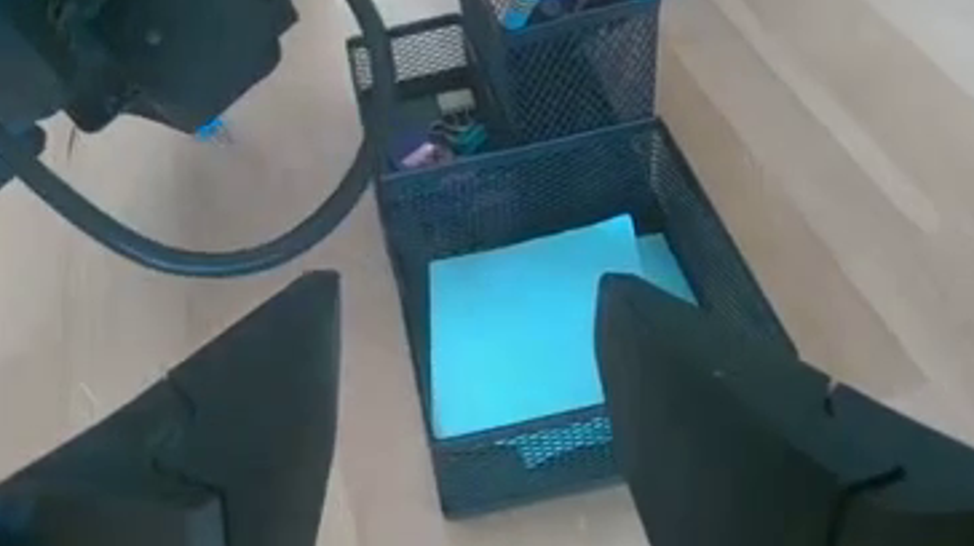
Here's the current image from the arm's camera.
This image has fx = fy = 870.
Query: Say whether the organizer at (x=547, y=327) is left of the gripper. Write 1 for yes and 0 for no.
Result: 0
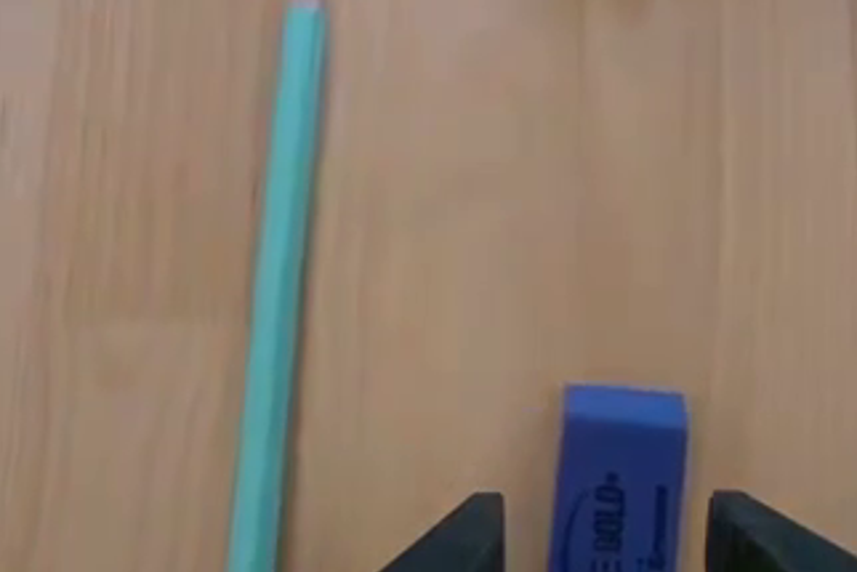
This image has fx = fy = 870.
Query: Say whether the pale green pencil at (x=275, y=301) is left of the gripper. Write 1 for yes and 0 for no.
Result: 1
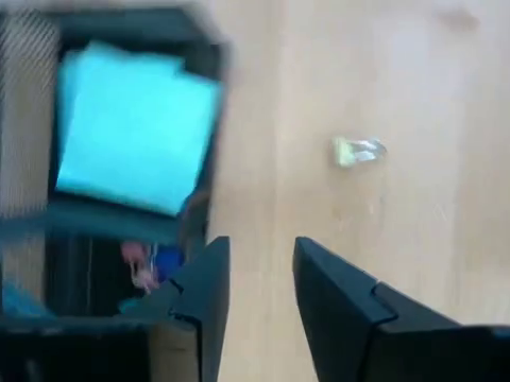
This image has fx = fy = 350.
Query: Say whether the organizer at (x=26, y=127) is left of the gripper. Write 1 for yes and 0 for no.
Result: 1
